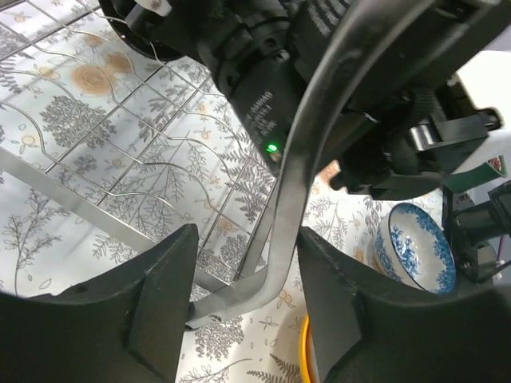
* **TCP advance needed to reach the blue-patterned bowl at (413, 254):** 0.131 m.
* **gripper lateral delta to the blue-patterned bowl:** 0.229 m right.
